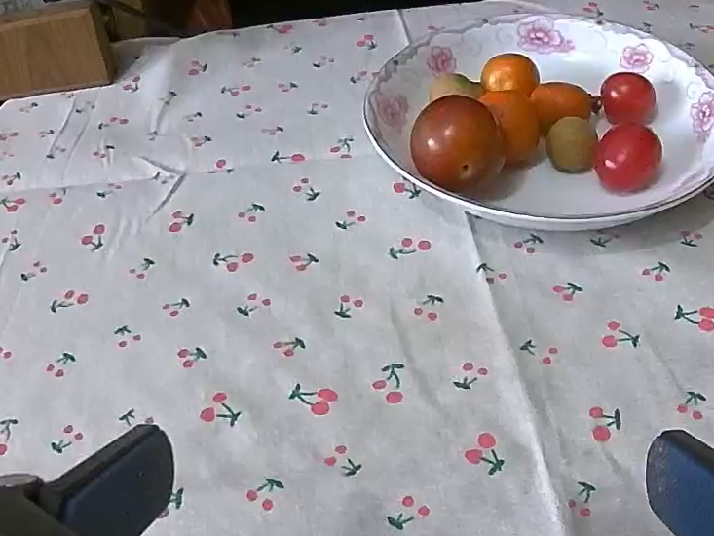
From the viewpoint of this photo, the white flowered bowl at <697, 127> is 34.1 centimeters away.
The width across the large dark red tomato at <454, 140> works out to 4.0 centimeters.
